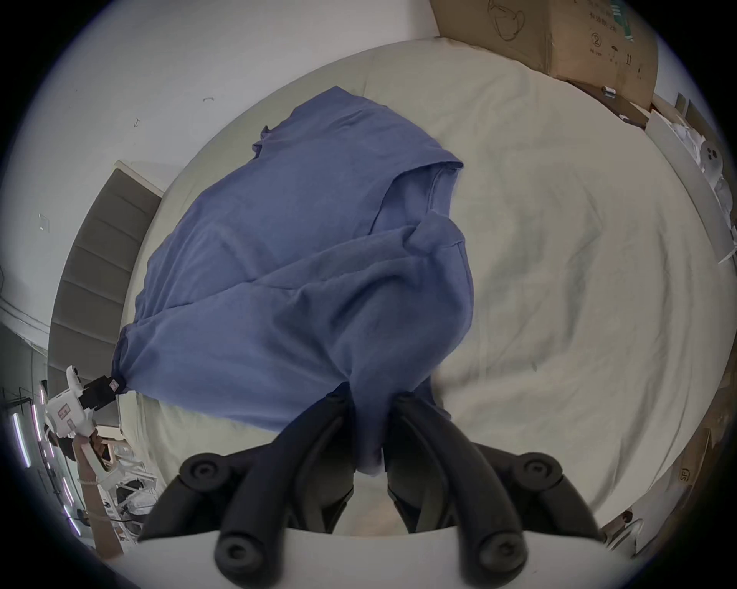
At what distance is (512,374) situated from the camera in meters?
0.103

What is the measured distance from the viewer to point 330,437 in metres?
0.064

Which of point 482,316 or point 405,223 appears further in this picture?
point 405,223

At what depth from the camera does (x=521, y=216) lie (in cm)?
12.5

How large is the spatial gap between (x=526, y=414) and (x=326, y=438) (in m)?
0.112

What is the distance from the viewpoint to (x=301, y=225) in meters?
0.189

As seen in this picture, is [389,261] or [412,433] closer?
[412,433]

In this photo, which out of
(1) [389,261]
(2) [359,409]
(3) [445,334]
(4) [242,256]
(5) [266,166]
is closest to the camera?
(2) [359,409]

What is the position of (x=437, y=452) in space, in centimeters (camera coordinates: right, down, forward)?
(2.1, 4.8, 5.3)

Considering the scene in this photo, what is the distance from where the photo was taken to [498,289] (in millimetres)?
119

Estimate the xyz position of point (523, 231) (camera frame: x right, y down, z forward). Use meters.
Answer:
(0.108, -0.044, 0.122)

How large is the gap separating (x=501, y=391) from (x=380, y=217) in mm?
145

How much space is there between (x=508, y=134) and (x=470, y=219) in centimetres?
12.6

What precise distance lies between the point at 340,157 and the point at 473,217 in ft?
0.505

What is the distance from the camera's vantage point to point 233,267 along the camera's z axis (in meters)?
0.210

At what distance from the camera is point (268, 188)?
0.229 meters

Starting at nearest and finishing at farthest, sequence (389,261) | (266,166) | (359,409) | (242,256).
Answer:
(359,409), (389,261), (242,256), (266,166)

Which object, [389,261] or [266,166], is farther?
[266,166]

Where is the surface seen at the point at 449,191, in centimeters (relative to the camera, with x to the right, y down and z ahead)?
(6.3, -8.1, 15.0)

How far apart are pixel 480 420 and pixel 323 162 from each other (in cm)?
26.8

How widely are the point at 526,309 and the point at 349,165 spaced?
19.7 cm

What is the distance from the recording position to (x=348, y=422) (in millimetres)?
80

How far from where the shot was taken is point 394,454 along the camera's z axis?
0.077m
